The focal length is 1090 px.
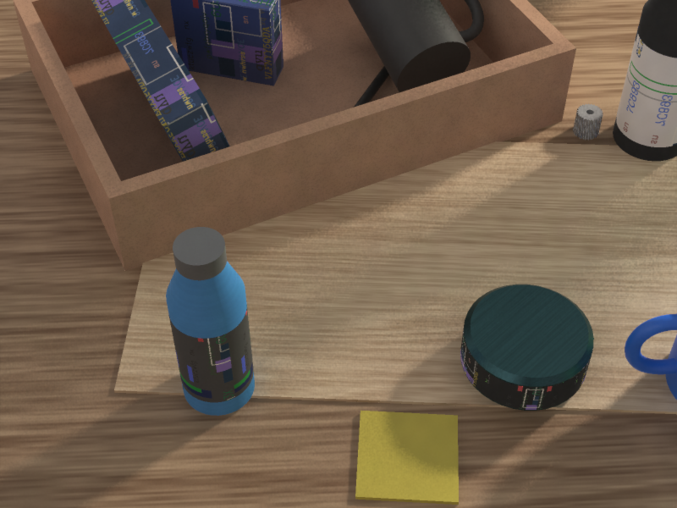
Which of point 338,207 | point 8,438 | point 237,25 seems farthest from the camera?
point 237,25

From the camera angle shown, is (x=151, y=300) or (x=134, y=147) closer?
(x=151, y=300)

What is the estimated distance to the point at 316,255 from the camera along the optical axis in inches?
31.60

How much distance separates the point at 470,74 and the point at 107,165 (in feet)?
0.92

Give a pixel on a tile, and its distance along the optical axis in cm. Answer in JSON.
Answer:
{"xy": [408, 457], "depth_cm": 68.6}

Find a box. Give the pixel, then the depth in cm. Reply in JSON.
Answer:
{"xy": [162, 78], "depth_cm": 78.7}

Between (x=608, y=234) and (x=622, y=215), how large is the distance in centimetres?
2.4

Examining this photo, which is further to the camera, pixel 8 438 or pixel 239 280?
pixel 8 438

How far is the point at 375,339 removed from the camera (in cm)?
75.0

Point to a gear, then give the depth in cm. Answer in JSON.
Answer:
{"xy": [587, 121], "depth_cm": 87.7}

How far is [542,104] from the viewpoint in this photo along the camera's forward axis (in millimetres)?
879

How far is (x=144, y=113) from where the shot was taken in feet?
2.98

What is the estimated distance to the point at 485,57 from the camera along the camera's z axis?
0.96 meters

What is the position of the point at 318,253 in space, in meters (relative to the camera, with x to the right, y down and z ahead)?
(-0.015, 0.000, 0.804)

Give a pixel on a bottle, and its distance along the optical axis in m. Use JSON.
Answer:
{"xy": [210, 324], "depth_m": 0.639}

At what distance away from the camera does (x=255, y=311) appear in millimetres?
767

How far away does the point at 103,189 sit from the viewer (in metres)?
0.75

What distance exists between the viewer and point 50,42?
0.86 meters

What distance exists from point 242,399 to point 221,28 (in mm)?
343

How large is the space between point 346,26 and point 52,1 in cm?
25.9

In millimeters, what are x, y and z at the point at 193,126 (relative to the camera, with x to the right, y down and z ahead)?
(-103, -90, 772)
